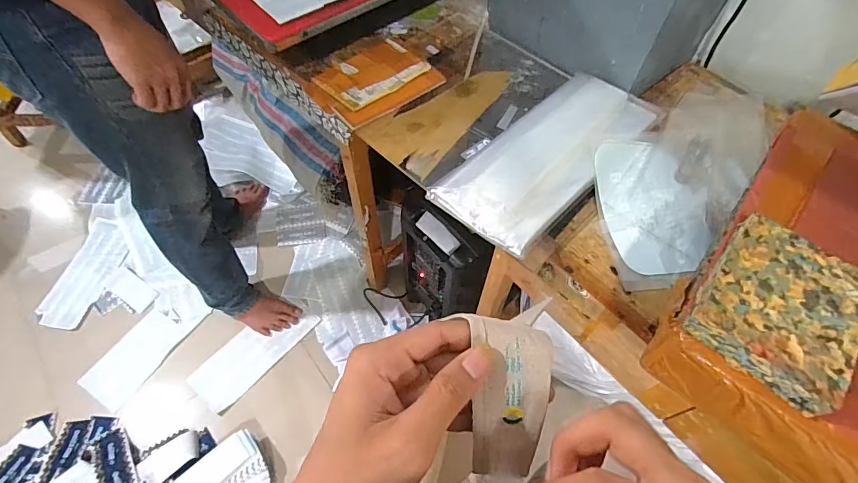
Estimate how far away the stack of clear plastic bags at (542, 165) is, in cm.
62.1
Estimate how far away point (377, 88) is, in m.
0.68
